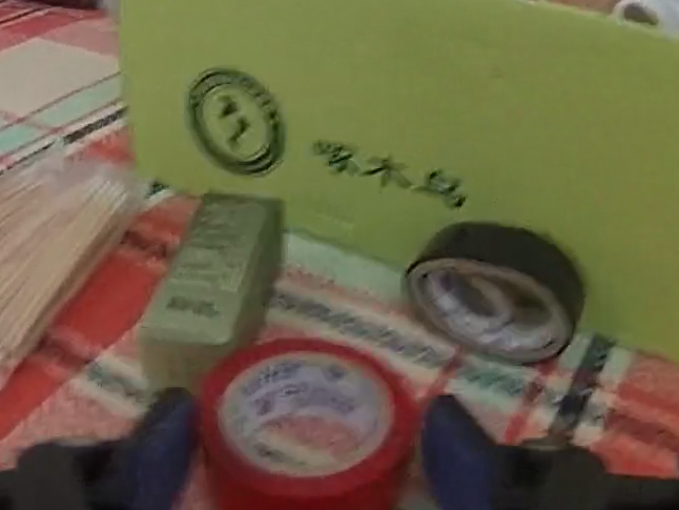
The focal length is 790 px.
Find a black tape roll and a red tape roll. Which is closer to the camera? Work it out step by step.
Black tape roll: pixel (499, 289), depth ≈ 19.7 cm
Red tape roll: pixel (306, 431), depth ≈ 16.2 cm
Comparison: 16.2 < 19.7
Answer: red tape roll
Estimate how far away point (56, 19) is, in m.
0.434
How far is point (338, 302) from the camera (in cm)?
21.8
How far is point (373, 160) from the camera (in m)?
0.218
